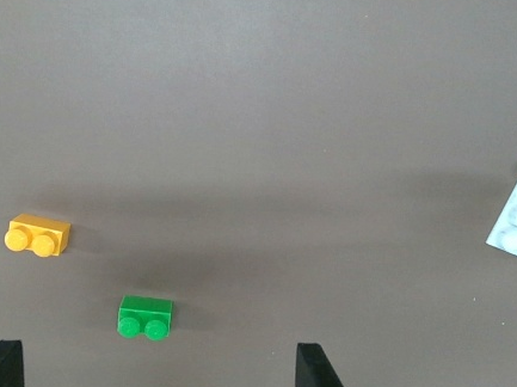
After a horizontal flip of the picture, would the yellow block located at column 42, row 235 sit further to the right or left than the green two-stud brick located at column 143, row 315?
right

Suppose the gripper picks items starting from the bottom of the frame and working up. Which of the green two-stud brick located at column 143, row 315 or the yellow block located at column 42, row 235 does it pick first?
the green two-stud brick

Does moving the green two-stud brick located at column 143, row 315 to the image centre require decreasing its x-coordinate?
no

